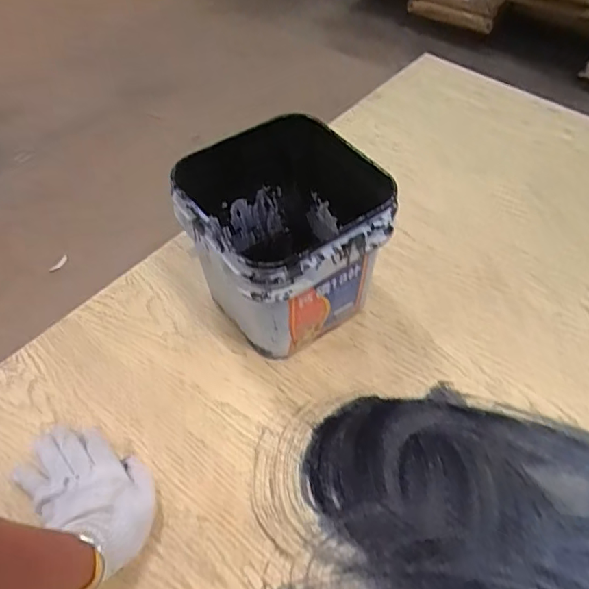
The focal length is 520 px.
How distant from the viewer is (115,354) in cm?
68.4

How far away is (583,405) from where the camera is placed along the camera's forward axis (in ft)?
2.053

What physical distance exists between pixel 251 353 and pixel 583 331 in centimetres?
43.8

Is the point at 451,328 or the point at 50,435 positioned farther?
the point at 451,328

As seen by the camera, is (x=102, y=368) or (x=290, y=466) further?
(x=102, y=368)

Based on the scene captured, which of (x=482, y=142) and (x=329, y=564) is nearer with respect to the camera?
(x=329, y=564)

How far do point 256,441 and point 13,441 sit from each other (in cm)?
28.3

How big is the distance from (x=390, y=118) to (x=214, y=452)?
0.717 meters

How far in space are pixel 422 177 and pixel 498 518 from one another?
21.66 inches

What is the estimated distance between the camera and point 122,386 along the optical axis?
0.657 metres

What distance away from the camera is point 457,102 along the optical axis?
101.6cm

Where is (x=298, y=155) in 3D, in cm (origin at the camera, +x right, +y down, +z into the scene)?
(0.5, -17.9, 67.8)

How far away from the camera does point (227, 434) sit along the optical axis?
61.5 cm

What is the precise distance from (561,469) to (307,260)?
36.5 centimetres

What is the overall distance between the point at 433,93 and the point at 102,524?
935 millimetres

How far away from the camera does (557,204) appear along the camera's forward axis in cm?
83.5

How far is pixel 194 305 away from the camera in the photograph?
738mm

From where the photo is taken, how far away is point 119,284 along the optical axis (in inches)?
29.72

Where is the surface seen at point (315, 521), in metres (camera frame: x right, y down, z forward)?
(0.022, 0.241, 0.556)

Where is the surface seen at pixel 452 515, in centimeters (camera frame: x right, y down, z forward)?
(16.8, 23.5, 55.8)

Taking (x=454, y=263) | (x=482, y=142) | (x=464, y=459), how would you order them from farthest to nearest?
(x=482, y=142) > (x=454, y=263) > (x=464, y=459)

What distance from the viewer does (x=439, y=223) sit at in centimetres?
81.9

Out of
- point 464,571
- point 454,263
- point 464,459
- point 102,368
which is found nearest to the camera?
point 464,571
